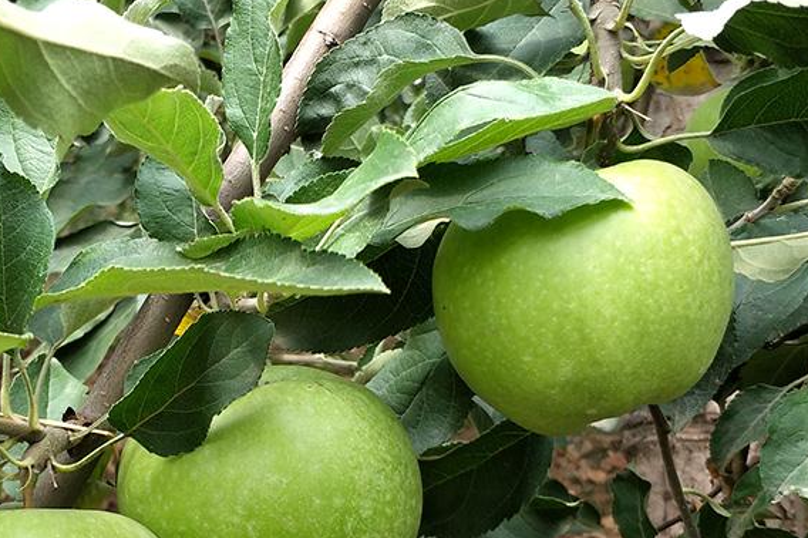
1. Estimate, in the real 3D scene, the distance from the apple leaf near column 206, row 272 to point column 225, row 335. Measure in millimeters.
I'd say 43 mm.
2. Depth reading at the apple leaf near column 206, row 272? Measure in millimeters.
I'd say 367 mm.
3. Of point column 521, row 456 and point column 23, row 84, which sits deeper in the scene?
point column 521, row 456
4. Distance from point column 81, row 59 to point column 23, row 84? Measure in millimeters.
Just about 14 mm.
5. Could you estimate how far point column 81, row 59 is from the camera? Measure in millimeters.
Roughly 346 mm from the viewpoint.
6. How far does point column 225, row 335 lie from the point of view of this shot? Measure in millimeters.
Maybe 409 mm.
